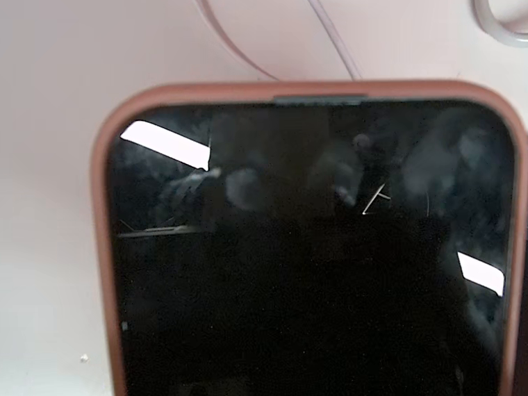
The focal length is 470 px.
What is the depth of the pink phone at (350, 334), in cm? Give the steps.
True size ≈ 7.0 cm
Opposite edges: (108, 334), (515, 334)
Apparent size = 515 − 108 = 407 px
Distance from the camera = focal length × true size / apparent size = 470 × 7.0 / 407 = 8.1 cm
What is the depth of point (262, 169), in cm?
7.5
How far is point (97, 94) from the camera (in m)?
0.20
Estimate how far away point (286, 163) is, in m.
0.07
